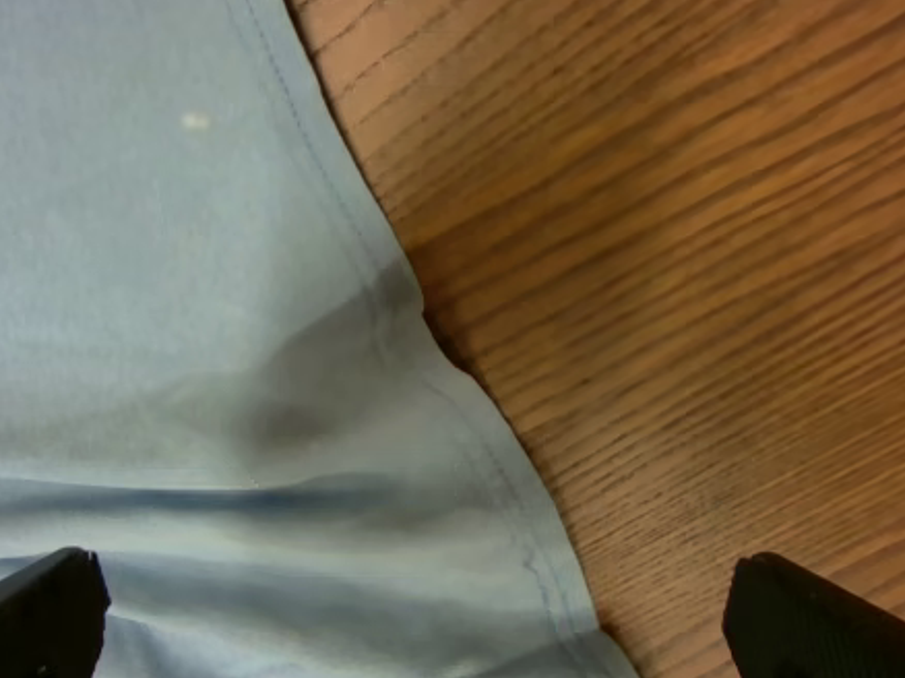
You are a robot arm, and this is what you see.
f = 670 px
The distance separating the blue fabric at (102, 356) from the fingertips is 14.9 centimetres.
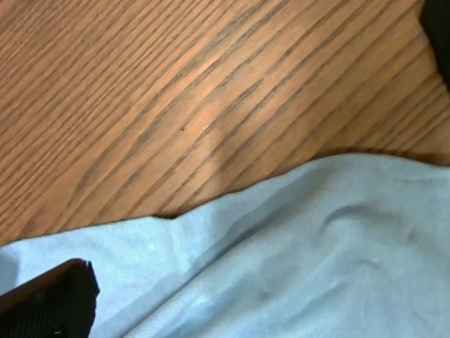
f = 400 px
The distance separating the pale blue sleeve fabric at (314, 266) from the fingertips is 13.1 centimetres.
